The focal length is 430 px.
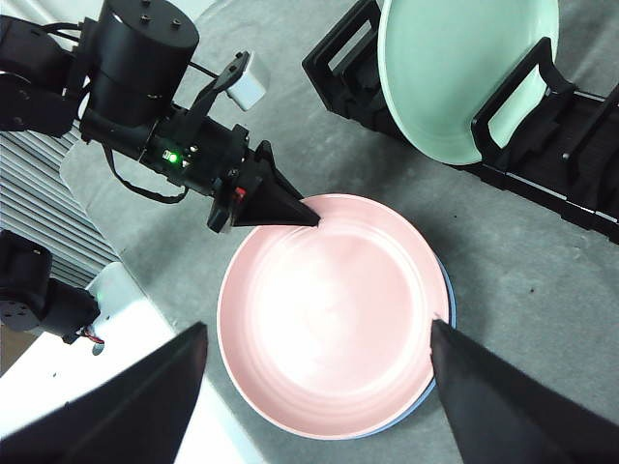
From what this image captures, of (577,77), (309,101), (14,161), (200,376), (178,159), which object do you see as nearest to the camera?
(200,376)

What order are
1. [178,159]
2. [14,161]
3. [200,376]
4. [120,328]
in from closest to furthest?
[200,376], [178,159], [120,328], [14,161]

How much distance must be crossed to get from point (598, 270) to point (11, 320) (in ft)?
1.857

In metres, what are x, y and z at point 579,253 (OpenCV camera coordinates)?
(0.211, 0.019, 0.353)

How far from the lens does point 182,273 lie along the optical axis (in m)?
0.533

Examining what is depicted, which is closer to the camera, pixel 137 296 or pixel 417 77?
pixel 417 77

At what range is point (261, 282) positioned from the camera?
41.9 cm

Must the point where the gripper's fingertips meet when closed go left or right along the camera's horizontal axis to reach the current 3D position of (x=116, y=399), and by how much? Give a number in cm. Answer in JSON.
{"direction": "left", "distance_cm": 3.8}

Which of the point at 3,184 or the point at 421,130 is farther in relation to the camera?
the point at 3,184

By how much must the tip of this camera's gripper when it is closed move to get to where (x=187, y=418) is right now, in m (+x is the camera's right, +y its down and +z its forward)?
(-0.033, 0.016, -0.015)

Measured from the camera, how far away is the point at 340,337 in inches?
15.42

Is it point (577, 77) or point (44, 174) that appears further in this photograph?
point (44, 174)

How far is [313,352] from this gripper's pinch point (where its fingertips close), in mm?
284

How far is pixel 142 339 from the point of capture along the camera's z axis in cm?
50.7

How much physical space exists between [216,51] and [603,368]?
0.705 meters

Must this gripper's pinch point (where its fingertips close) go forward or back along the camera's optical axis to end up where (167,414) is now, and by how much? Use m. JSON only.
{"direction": "back", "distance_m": 0.026}

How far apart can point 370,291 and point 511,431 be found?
0.319 metres

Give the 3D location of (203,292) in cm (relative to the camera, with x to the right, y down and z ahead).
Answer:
(-13.1, 7.1, 50.3)

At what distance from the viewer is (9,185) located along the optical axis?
1366mm

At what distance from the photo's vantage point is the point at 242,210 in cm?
36.3

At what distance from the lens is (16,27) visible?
0.929 ft

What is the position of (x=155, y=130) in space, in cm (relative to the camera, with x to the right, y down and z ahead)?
(-12.1, -7.5, 32.7)

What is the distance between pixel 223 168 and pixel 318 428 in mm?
219

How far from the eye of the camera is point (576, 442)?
6.7 centimetres

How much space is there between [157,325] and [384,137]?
0.341 metres

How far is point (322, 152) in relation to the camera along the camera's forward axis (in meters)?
0.529

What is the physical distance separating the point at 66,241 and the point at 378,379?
152.8cm
